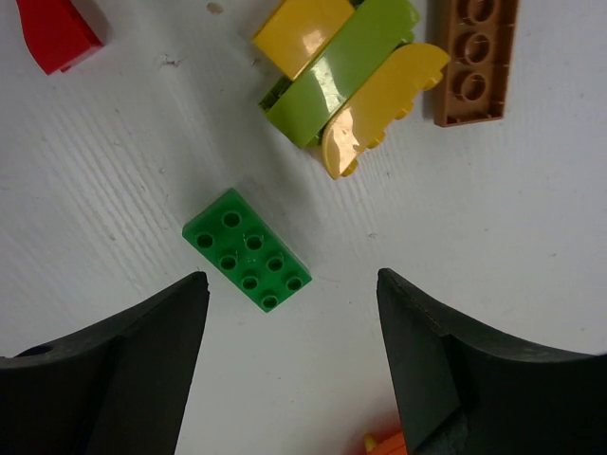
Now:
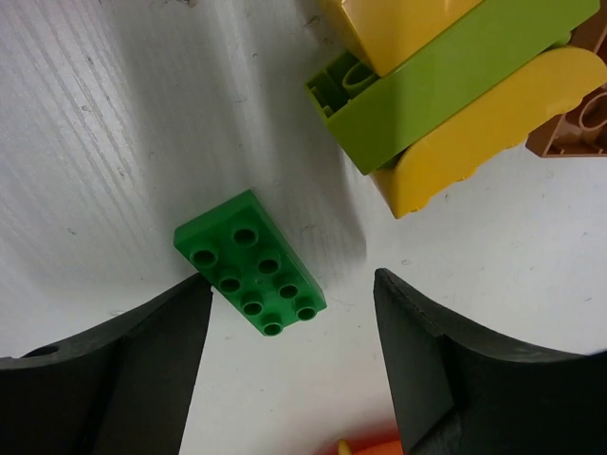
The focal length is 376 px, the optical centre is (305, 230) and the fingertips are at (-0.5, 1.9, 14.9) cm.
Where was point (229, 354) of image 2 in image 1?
[243, 339]
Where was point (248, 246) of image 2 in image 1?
[235, 228]
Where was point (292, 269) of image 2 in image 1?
[275, 246]
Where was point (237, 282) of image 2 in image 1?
[233, 260]
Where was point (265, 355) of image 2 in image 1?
[272, 336]
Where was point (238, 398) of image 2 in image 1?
[259, 387]
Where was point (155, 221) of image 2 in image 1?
[169, 221]
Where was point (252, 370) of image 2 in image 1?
[265, 353]
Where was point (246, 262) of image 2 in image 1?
[237, 242]
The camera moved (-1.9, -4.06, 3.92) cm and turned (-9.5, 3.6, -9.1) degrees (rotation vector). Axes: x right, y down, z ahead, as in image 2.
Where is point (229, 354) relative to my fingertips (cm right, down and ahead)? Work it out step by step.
In image 1: (243, 339)
Lens distortion: small
Without the rotation = (243, 339) rotated by (9.5, -3.6, 9.1) degrees = (209, 262)
Disparity in y = 262 − 354 = -92 px
Pixels from centre = 262 − 230 = 32 px
Depth = (focal length × move down − pixels from centre × move ahead) ÷ disparity = (376 × (-4.06) − 32 × 3.92) ÷ (-92) = (-1526.56 − 125.44) ÷ (-92) = -1652 ÷ (-92) = 18.0 cm
Right of the camera = (x − centre x) × depth ÷ focal length = (229 − 305) × 18.0 ÷ 376 = -3.6 cm
Down from the camera = (y − centre y) × depth ÷ focal length = (354 − 230) × 18.0 ÷ 376 = 5.9 cm
From the fingertips = (right, down, depth) − fingertips = (-3.6, 5.9, 18.0) − (-0.5, 1.9, 14.9) = (-3.1, 4.0, 3.1) cm
Is that point where the fingertips would close? no
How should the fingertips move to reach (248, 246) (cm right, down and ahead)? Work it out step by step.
In image 1: (235, 228)
Lens distortion: small
Without the rotation = (235, 228) rotated by (9.5, -3.6, 9.1) degrees = (215, 151)
Disparity in y = 151 − 246 = -95 px
Pixels from centre = 151 − 230 = -79 px
Depth = (focal length × move down − pixels from centre × move ahead) ÷ disparity = (376 × (-4.06) − (-79) × 3.92) ÷ (-95) = (-1526.56 − (-309.68)) ÷ (-95) = -1216.88 ÷ (-95) = 12.8 cm
Right of the camera = (x − centre x) × depth ÷ focal length = (248 − 305) × 12.8 ÷ 376 = -1.9 cm
Down from the camera = (y − centre y) × depth ÷ focal length = (246 − 230) × 12.8 ÷ 376 = 0.5 cm
From the fingertips = (right, down, depth) − fingertips = (-1.9, 0.5, 12.8) − (-0.5, 1.9, 14.9) = (-1.4, -1.4, -2.1) cm
Is that point where the fingertips would close? no
